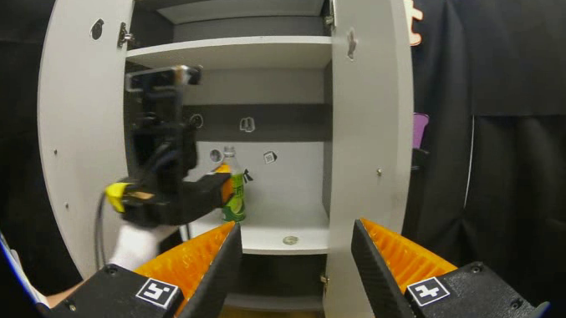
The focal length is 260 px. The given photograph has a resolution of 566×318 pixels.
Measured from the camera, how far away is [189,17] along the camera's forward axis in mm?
639

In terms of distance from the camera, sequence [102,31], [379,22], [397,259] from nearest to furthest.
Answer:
[397,259] < [379,22] < [102,31]

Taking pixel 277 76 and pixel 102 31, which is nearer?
pixel 102 31

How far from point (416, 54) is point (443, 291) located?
1.30 meters

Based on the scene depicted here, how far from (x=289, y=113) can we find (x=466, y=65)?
1066 mm

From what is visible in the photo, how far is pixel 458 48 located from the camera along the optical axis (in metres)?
0.96

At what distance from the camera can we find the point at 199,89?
29.51 inches

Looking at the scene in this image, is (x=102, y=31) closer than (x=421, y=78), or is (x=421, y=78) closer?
(x=102, y=31)

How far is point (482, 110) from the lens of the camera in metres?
0.94

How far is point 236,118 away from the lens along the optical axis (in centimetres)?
76.1

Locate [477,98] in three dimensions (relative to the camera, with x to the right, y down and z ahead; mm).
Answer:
(1005, -330, 960)

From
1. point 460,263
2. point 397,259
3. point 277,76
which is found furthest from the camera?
point 460,263

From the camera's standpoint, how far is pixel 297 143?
0.76m

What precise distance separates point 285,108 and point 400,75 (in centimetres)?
56.7

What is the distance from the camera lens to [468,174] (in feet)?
3.53

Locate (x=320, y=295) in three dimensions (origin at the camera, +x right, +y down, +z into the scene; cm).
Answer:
(9.2, 40.2, 55.0)

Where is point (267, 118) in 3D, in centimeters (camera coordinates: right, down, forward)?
(-4.8, -13.6, 75.5)

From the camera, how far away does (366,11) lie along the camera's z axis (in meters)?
0.24

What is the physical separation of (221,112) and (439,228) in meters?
1.30

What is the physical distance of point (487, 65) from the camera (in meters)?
0.85

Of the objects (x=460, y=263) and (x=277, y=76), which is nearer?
(x=277, y=76)

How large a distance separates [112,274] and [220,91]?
74.4 centimetres

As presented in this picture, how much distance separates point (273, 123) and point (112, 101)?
18.49 inches
